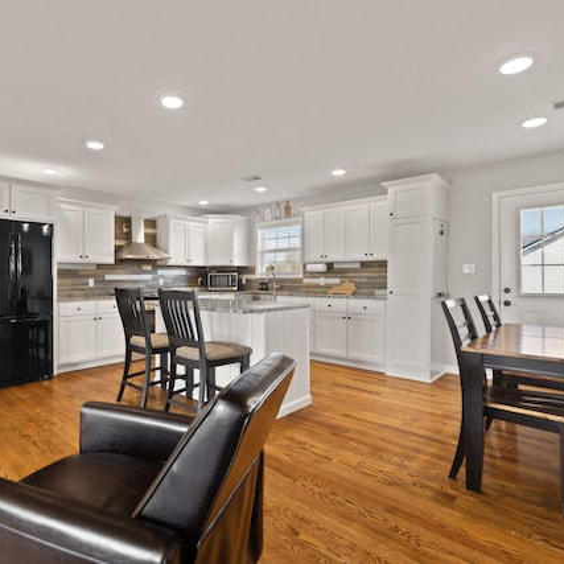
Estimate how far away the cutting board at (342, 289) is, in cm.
541.4
